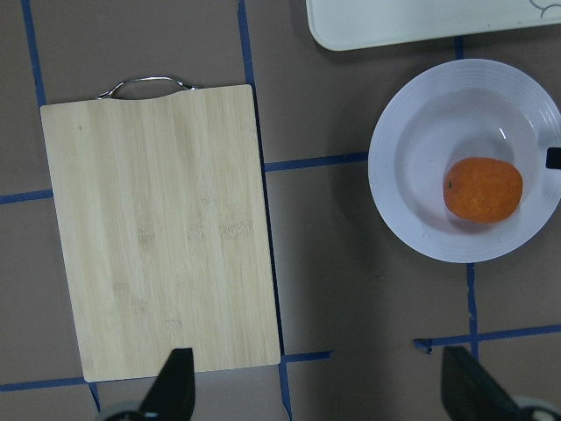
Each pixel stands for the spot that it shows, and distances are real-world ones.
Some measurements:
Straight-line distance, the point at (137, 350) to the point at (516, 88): 530 millimeters.
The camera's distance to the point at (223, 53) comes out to 461 millimeters.
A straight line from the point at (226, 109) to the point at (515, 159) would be 337 millimeters long.
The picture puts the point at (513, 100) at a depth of 445 millimeters.
